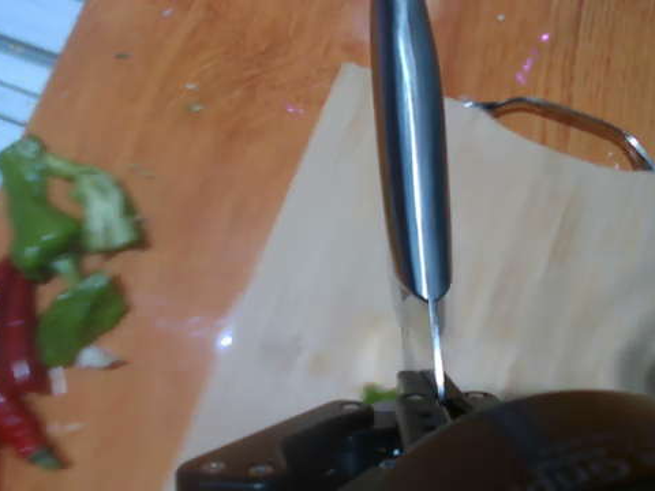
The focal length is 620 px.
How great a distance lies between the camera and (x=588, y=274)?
0.999 feet

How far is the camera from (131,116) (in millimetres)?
341

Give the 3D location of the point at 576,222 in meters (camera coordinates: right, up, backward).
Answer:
(0.123, 0.011, -0.309)

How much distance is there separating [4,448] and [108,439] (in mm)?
52

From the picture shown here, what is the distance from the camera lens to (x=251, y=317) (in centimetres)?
30.5

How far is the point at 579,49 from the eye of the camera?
343mm

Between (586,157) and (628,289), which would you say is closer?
(628,289)

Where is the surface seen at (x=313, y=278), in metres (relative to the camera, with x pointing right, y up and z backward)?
(-0.007, -0.017, -0.308)

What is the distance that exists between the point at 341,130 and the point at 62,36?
17.3 centimetres

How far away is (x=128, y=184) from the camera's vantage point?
0.333 meters

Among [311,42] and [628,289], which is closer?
[628,289]

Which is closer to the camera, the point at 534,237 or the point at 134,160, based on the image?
the point at 534,237

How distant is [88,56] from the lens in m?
0.349

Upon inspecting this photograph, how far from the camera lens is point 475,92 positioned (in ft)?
1.113

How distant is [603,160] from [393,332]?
0.147 m

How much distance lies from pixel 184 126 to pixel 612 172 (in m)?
0.225

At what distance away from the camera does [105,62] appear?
0.348m

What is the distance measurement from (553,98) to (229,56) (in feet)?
0.588

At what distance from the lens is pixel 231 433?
0.293 metres

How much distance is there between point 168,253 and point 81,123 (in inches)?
3.53

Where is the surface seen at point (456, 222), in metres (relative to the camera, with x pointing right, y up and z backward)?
(0.065, 0.011, -0.310)
